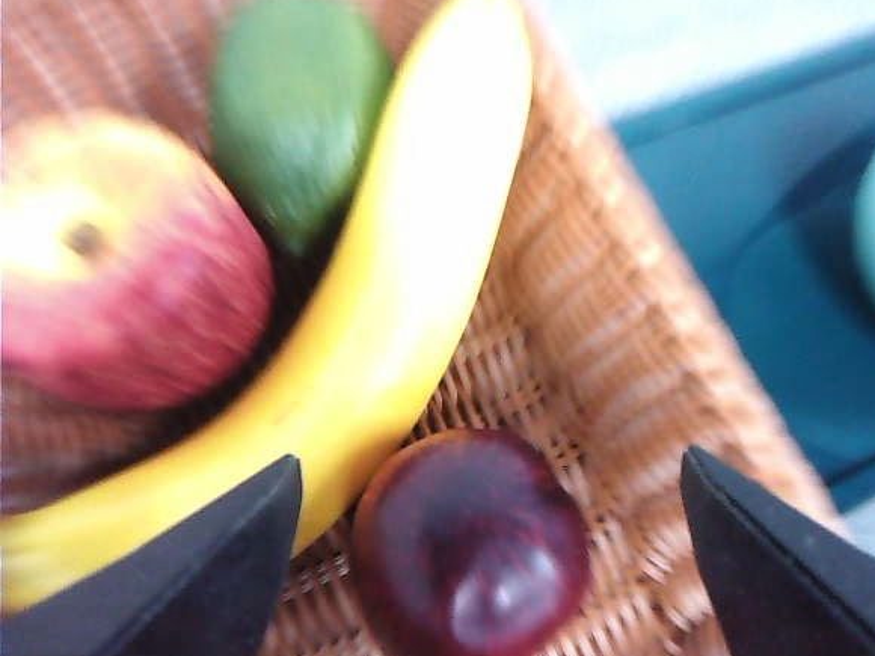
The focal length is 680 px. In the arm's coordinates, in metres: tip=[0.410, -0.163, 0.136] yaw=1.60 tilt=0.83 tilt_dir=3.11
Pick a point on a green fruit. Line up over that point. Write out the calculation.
Green fruit: pixel (293, 94)
Where the gripper would land: (489, 509)
Error right in the image ≈ -0.056 m
Error up in the image ≈ 0.116 m
Image right, in the arm's axes = (cos(yaw), sin(yaw)) = (cos(1.60), sin(1.60)) = (-0.029, 1.000)
Image up, in the arm's axes = (-sin(yaw), cos(yaw)) = (-1.000, -0.029)
Move = error right × image right + error up × image up = -0.056 × (-0.029, 1.000) + 0.116 × (-1.000, -0.029) = (-0.114, -0.059) m
New position = tip + move = (0.410, -0.163) + (-0.114, -0.059) = (0.296, -0.222) m
Distance to move = √((-0.114)² + (-0.059)²) = 0.128 m
Lined up to begin with (within 0.02 m)? 0.128 ≥ 0.02, so no
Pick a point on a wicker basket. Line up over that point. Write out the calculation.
Wicker basket: pixel (604, 335)
Where the gripper would land: (489, 509)
Error right in the image ≈ 0.037 m
Error up in the image ≈ 0.055 m
Image right, in the arm's axes = (cos(yaw), sin(yaw)) = (cos(1.60), sin(1.60)) = (-0.029, 1.000)
Image up, in the arm's axes = (-sin(yaw), cos(yaw)) = (-1.000, -0.029)
Move = error right × image right + error up × image up = 0.037 × (-0.029, 1.000) + 0.055 × (-1.000, -0.029) = (-0.056, 0.035) m
New position = tip + move = (0.410, -0.163) + (-0.056, 0.035) = (0.354, -0.128) m
Distance to move = √((-0.056)² + 0.035²) = 0.066 m
Lined up to begin with (within 0.02 m)? 0.066 ≥ 0.02, so no
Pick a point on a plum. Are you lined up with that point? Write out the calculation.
Plum: pixel (469, 546)
Where the gripper would land: (489, 509)
Error right in the image ≈ -0.004 m
Error up in the image ≈ -0.009 m
Image right, in the arm's axes = (cos(yaw), sin(yaw)) = (cos(1.60), sin(1.60)) = (-0.029, 1.000)
Image up, in the arm's axes = (-sin(yaw), cos(yaw)) = (-1.000, -0.029)
Move = error right × image right + error up × image up = -0.004 × (-0.029, 1.000) + (-0.009) × (-1.000, -0.029) = (0.009, -0.004) m
New position = tip + move = (0.410, -0.163) + (0.009, -0.004) = (0.419, -0.167) m
Distance to move = √(0.009² + (-0.004)²) = 0.010 m
Lined up (within 0.02 m)? 0.010 < 0.02, so yes
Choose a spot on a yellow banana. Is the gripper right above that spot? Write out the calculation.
Yellow banana: pixel (392, 290)
Where the gripper would land: (489, 509)
Error right in the image ≈ -0.025 m
Error up in the image ≈ 0.059 m
Image right, in the arm's axes = (cos(yaw), sin(yaw)) = (cos(1.60), sin(1.60)) = (-0.029, 1.000)
Image up, in the arm's axes = (-sin(yaw), cos(yaw)) = (-1.000, -0.029)
Move = error right × image right + error up × image up = -0.025 × (-0.029, 1.000) + 0.059 × (-1.000, -0.029) = (-0.058, -0.027) m
New position = tip + move = (0.410, -0.163) + (-0.058, -0.027) = (0.352, -0.190) m
Distance to move = √((-0.058)² + (-0.027)²) = 0.064 m
Lined up (within 0.02 m)? 0.064 ≥ 0.02, so no
